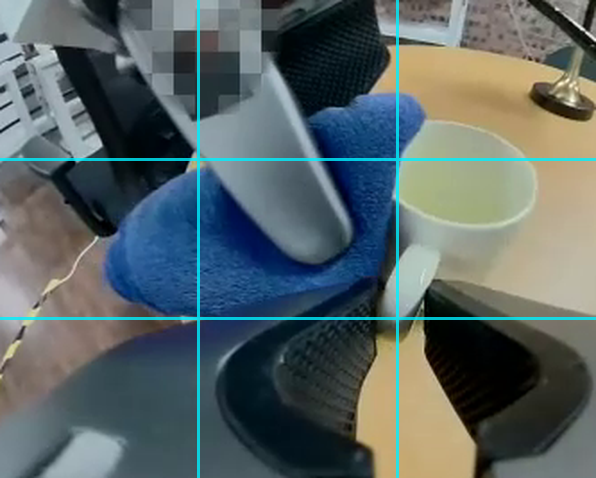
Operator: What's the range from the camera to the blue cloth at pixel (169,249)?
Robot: about 120 mm
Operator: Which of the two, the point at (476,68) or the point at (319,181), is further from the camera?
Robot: the point at (476,68)
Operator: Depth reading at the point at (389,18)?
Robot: about 1606 mm
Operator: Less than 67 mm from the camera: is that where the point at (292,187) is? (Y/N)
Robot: N
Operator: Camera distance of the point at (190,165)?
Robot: about 295 mm
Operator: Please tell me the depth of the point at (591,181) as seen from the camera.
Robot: about 183 mm
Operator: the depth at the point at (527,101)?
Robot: about 310 mm
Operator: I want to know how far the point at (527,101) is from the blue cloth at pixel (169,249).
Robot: about 534 mm
